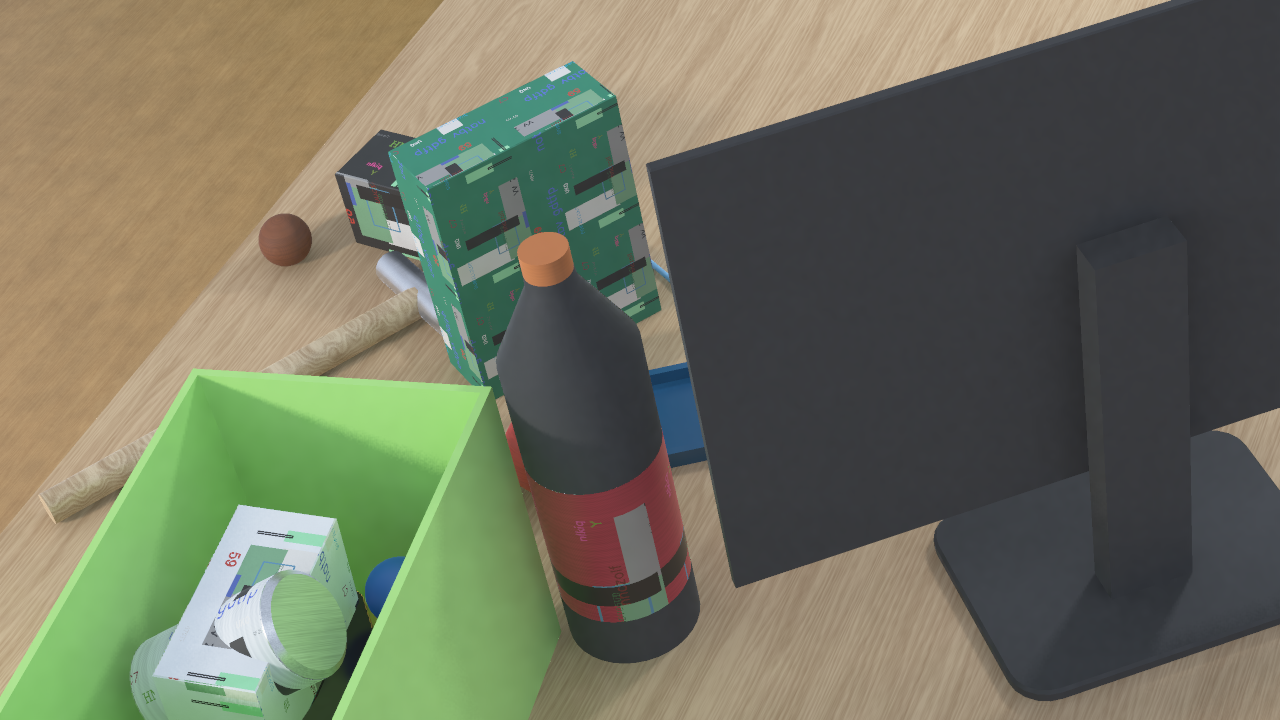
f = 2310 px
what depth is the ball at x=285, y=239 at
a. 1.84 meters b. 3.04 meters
a
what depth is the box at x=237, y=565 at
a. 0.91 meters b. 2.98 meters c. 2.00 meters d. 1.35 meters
d
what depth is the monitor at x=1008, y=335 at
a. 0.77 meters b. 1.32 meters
b
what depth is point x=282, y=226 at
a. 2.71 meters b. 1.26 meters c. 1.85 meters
c
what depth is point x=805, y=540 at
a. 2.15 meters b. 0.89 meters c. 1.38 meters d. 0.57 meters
c
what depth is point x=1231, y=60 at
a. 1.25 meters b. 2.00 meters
a
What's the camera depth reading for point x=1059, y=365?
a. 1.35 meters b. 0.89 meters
a
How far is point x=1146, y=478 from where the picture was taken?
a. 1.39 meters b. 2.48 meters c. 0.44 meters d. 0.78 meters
a
